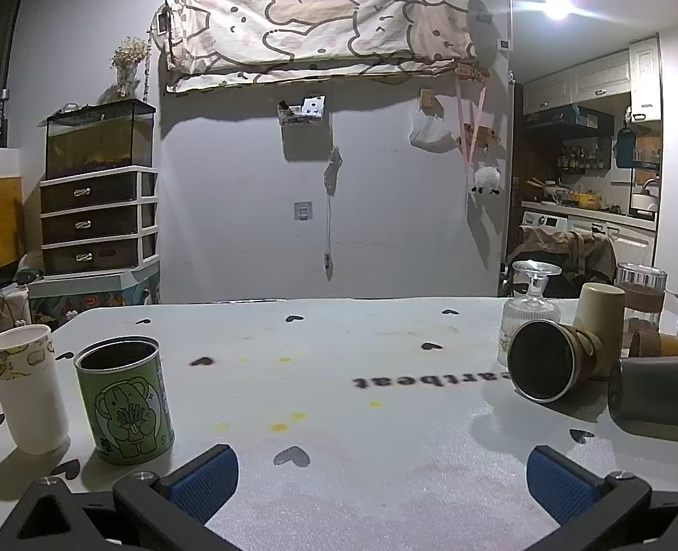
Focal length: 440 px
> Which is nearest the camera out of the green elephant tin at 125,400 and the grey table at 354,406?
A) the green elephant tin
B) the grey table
A) the green elephant tin
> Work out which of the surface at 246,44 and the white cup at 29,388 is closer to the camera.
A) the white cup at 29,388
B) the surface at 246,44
A) the white cup at 29,388
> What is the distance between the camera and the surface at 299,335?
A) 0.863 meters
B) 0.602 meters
B) 0.602 meters
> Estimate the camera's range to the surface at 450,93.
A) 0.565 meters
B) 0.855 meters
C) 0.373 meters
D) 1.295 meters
D) 1.295 meters
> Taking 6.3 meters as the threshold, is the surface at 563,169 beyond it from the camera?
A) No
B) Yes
A) No
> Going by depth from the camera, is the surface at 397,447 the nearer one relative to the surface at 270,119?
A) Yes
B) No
A) Yes
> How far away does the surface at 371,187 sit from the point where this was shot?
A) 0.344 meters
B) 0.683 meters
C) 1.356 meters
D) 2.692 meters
C) 1.356 meters
